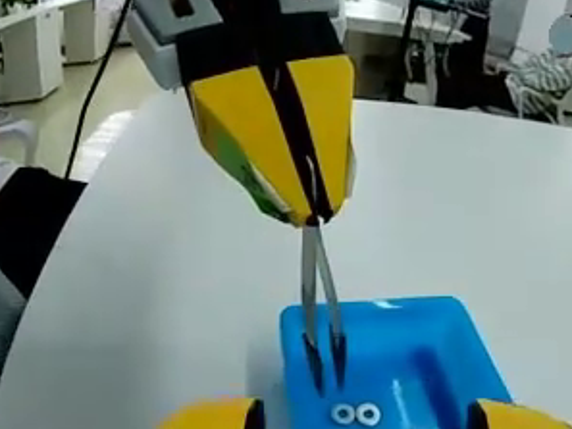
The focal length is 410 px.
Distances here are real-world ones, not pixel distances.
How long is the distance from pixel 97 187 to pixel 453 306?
396mm

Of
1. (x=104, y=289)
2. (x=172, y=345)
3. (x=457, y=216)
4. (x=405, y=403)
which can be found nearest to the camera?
(x=405, y=403)

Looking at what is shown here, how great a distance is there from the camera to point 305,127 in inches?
4.47

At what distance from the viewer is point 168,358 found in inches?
10.53

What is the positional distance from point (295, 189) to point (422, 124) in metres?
0.63

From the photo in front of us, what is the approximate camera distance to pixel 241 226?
15.63 inches

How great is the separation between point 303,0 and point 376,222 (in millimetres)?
312

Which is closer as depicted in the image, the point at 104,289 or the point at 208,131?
the point at 208,131

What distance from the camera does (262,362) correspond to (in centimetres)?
27.0

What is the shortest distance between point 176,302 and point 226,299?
0.04 m

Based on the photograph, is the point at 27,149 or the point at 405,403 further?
the point at 27,149

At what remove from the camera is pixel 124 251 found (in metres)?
0.36

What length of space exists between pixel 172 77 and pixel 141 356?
0.21m

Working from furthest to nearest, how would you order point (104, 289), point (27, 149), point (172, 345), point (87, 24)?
1. point (87, 24)
2. point (27, 149)
3. point (104, 289)
4. point (172, 345)

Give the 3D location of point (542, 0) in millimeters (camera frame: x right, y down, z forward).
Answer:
(2520, -2286, 3183)

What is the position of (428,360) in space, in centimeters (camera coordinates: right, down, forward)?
(9.9, 10.6, 26.6)

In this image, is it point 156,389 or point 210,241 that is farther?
point 210,241

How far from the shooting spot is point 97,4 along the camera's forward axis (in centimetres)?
332.3

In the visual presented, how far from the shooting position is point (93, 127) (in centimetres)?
235.1

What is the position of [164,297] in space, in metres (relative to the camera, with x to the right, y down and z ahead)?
(-0.100, 0.065, 0.315)

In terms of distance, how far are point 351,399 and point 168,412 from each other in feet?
0.39

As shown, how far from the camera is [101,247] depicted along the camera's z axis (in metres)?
0.36

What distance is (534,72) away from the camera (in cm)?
186.6
